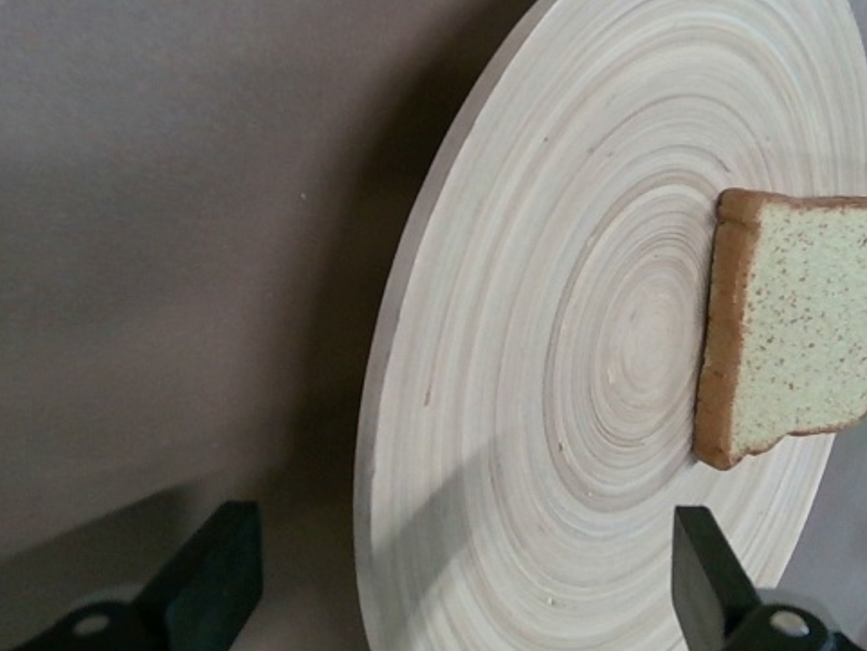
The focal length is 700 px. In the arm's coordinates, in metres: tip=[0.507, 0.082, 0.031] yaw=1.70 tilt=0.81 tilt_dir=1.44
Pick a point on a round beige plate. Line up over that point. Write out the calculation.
Round beige plate: at (685, 67)
Spot straight below the gripper: (438, 499)
Offset right in the picture ≈ 0.119 m
Offset up in the picture ≈ 0.101 m
Picture right, in the arm's axes = (cos(yaw), sin(yaw)) = (cos(1.70), sin(1.70)) = (-0.129, 0.992)
Picture up, in the arm's axes = (-sin(yaw), cos(yaw)) = (-0.992, -0.129)
Move = offset right × picture right + offset up × picture up = 0.119 × (-0.129, 0.992) + 0.101 × (-0.992, -0.129) = (-0.116, 0.105) m
New position = tip + move = (0.507, 0.082) + (-0.116, 0.105) = (0.391, 0.187) m
Length of the move = √((-0.116)² + 0.105²) = 0.156 m
Already lined up (within 0.02 m)? 0.156 ≥ 0.02, so no
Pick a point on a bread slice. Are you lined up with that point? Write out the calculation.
Bread slice: at (822, 282)
Spot straight below the gripper: (438, 499)
Offset right in the picture ≈ 0.202 m
Offset up in the picture ≈ 0.010 m
Picture right, in the arm's axes = (cos(yaw), sin(yaw)) = (cos(1.70), sin(1.70)) = (-0.129, 0.992)
Picture up, in the arm's axes = (-sin(yaw), cos(yaw)) = (-0.992, -0.129)
Move = offset right × picture right + offset up × picture up = 0.202 × (-0.129, 0.992) + 0.010 × (-0.992, -0.129) = (-0.036, 0.199) m
New position = tip + move = (0.507, 0.082) + (-0.036, 0.199) = (0.471, 0.281) m
Length of the move = √((-0.036)² + 0.199²) = 0.202 m
Lined up (within 0.02 m)? 0.202 ≥ 0.02, so no
